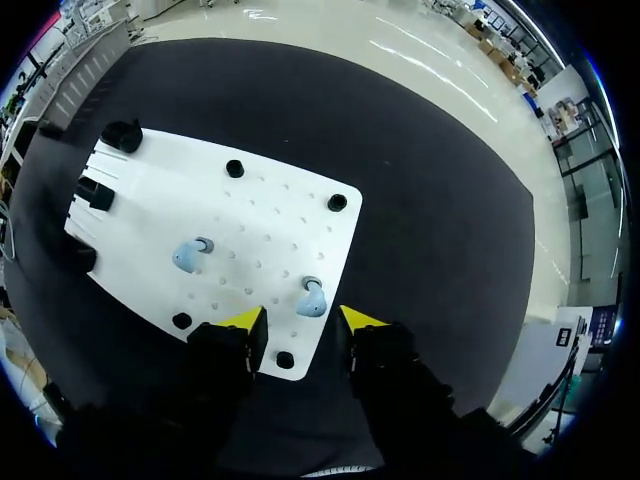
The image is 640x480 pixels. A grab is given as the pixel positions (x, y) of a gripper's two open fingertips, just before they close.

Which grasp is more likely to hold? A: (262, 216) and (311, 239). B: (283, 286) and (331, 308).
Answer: B

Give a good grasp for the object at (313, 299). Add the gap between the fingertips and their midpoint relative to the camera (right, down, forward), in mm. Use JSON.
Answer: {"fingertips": [[280, 287], [334, 297]], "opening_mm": 38, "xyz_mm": [0, 40, 139]}

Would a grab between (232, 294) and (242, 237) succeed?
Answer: No

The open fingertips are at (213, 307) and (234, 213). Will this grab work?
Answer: No

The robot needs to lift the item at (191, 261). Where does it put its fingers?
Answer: [[178, 244], [221, 261]]

